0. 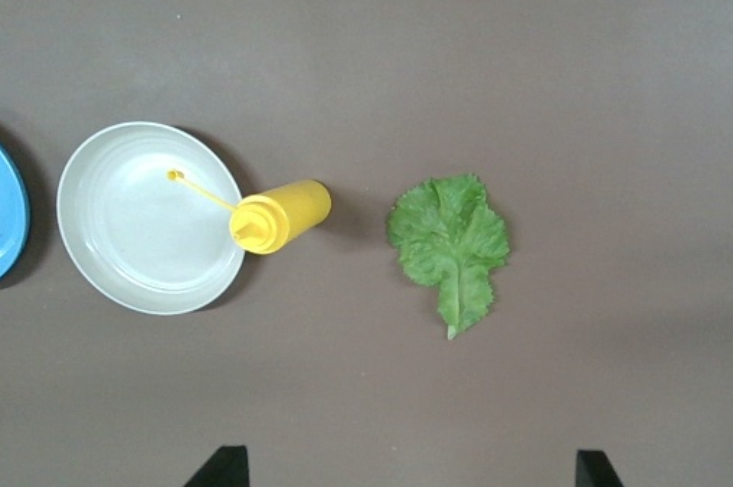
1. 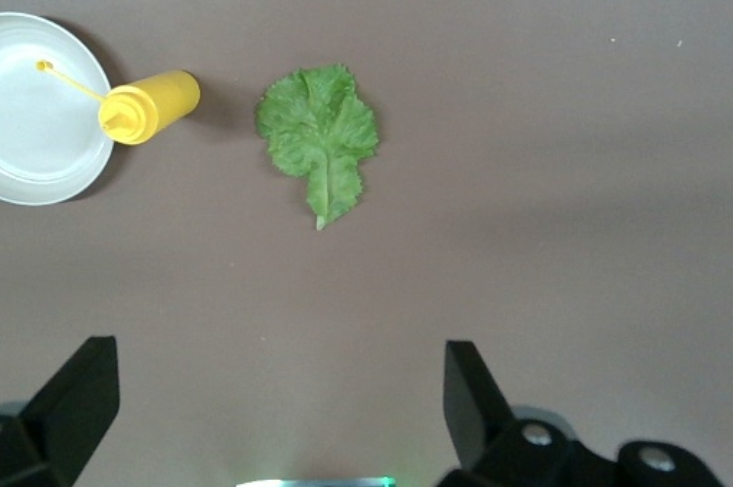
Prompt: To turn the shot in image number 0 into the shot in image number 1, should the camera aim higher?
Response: no

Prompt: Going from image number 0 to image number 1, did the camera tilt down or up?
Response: down

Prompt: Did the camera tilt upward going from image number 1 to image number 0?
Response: yes

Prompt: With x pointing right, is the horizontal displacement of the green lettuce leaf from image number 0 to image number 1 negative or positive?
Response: negative

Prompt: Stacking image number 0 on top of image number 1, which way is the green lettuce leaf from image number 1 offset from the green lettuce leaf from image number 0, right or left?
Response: left

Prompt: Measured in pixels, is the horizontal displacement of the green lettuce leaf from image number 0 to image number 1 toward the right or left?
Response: left

